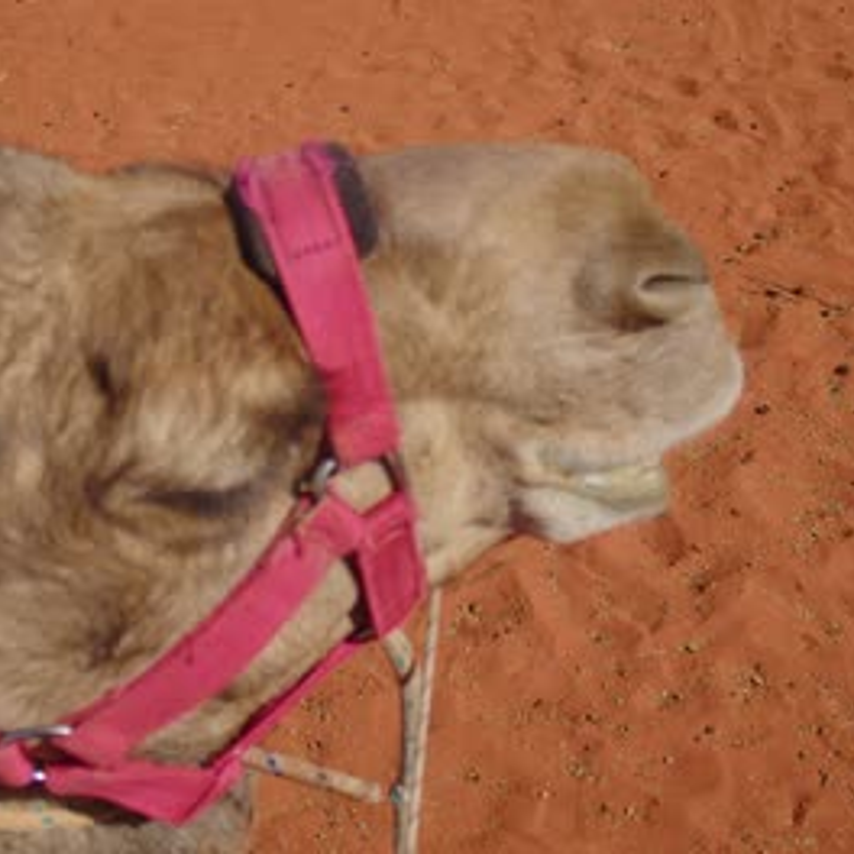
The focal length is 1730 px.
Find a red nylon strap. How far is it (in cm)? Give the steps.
Location: (325, 292)
Endpoints: (283, 156), (376, 457)
Span in pixels = √((376 − 283)² + (457 − 156)²) = 315 px
Real span ≈ 13.0 cm
Distance = focal length × real span ÷ span in pixels = 1730 × 13.0 ÷ 315 = 71.4 cm
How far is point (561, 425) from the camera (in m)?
0.780
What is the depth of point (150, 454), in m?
0.690
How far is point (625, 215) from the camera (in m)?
0.765
